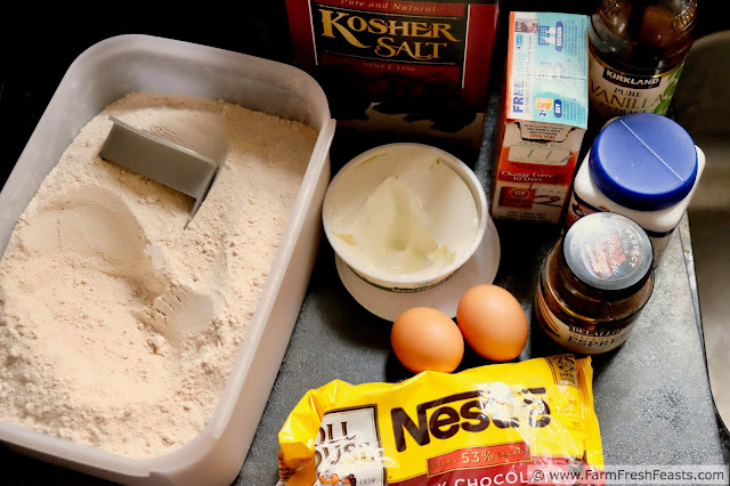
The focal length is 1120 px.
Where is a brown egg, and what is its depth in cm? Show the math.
Position in the image: (493, 322)
Opposite edges: (470, 289), (514, 357)
Size in the image = √((514 - 470)² + (357 - 289)²) = 81 px
Real size ≈ 4.9 cm
Depth = focal length × real size / size in the image = 1120 × 4.9 / 81 = 67.8 cm
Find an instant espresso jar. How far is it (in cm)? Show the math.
Position in the image: (595, 283)
Opposite edges: (567, 348), (624, 217)
Size in the image = √((624 - 567)² + (348 - 217)²) = 143 px
Real size ≈ 8.2 cm
Depth = focal length × real size / size in the image = 1120 × 8.2 / 143 = 64.2 cm
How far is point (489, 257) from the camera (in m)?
0.746
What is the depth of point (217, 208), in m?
0.714
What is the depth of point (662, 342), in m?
0.722
